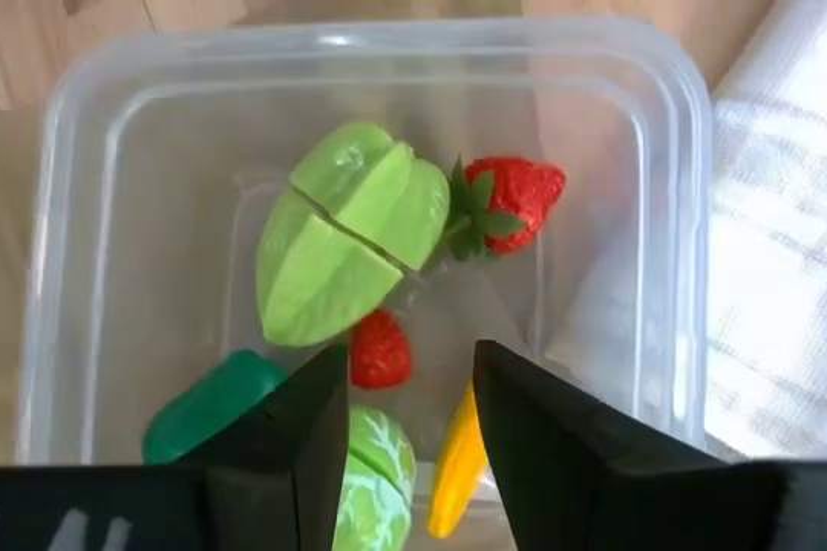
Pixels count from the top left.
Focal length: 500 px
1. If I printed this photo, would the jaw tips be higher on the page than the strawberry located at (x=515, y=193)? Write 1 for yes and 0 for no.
0
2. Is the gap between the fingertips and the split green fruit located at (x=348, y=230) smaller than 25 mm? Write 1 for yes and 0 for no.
0
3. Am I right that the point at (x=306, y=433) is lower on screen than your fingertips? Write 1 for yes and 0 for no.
1
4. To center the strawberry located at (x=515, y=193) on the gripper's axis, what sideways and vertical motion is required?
33 mm to the right, 26 mm up
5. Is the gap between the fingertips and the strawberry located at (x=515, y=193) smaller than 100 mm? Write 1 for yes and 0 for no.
1
